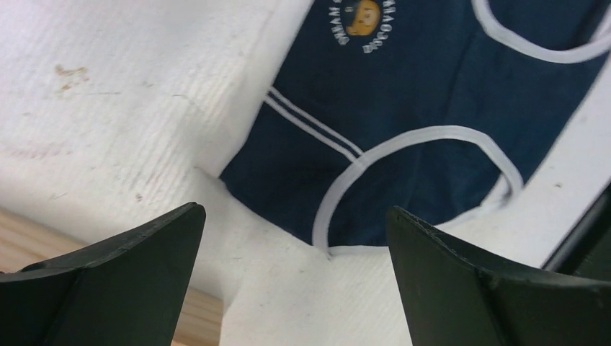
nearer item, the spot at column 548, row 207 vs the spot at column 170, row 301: The spot at column 170, row 301
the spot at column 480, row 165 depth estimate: 21.9 cm
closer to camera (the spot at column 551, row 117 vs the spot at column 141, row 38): The spot at column 141, row 38
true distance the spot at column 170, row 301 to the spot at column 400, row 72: 17.3 cm
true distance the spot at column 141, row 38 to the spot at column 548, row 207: 30.3 cm
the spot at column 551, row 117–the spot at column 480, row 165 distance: 6.0 cm
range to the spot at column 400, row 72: 19.1 cm
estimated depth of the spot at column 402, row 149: 20.4 cm
